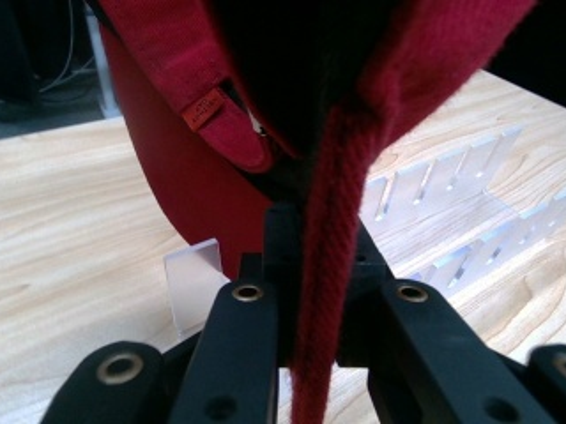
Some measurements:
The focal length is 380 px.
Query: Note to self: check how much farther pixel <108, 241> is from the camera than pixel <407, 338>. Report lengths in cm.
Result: About 19.8cm.
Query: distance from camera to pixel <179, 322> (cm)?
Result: About 21.2cm.
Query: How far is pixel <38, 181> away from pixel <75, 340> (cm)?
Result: About 15.3cm.
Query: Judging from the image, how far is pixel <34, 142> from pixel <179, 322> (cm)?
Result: About 23.8cm.
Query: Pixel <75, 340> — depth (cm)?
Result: About 20.7cm.
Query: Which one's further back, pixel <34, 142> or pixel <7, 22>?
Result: Pixel <7, 22>.
